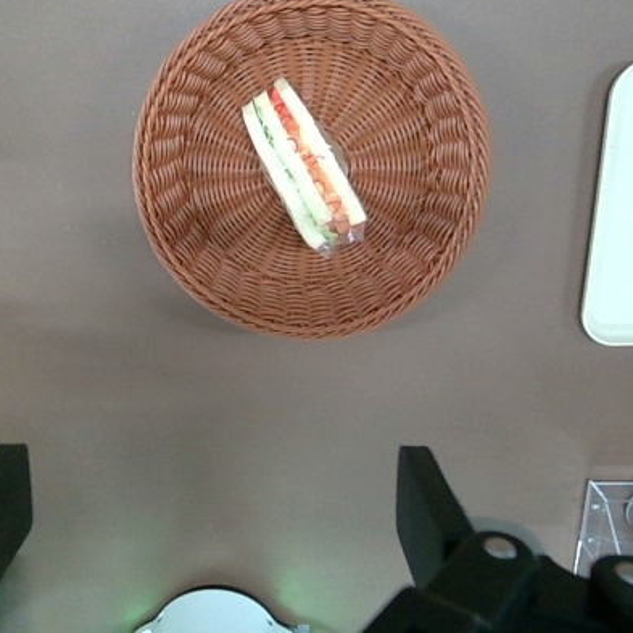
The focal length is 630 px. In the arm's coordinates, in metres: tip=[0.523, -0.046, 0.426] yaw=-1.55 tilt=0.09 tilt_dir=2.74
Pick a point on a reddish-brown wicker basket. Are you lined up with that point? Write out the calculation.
Reddish-brown wicker basket: at (198, 216)
Spot straight below the gripper: (265, 200)
Error right in the image ≈ -0.060 m
Error up in the image ≈ -0.014 m
Image right, in the arm's axes = (cos(yaw), sin(yaw)) = (cos(-1.55), sin(-1.55)) = (0.021, -1.000)
Image up, in the arm's axes = (-sin(yaw), cos(yaw)) = (1.000, 0.021)
Move = error right × image right + error up × image up = -0.060 × (0.021, -1.000) + (-0.014) × (1.000, 0.021) = (-0.015, 0.060) m
Goal = tip + move = (0.523, -0.046) + (-0.015, 0.060) = (0.508, 0.014) m
Length of the move = √((-0.015)² + 0.060²) = 0.062 m
Lined up (within 0.02 m)? 0.062 ≥ 0.02, so no
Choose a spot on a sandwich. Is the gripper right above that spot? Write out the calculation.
Sandwich: at (302, 165)
Spot straight below the gripper: (265, 200)
Error right in the image ≈ 0.032 m
Error up in the image ≈ 0.040 m
Image right, in the arm's axes = (cos(yaw), sin(yaw)) = (cos(-1.55), sin(-1.55)) = (0.021, -1.000)
Image up, in the arm's axes = (-sin(yaw), cos(yaw)) = (1.000, 0.021)
Move = error right × image right + error up × image up = 0.032 × (0.021, -1.000) + 0.040 × (1.000, 0.021) = (0.041, -0.031) m
Goal = tip + move = (0.523, -0.046) + (0.041, -0.031) = (0.564, -0.077) m
Length of the move = √(0.041² + (-0.031)²) = 0.051 m
Lined up (within 0.02 m)? 0.051 ≥ 0.02, so no
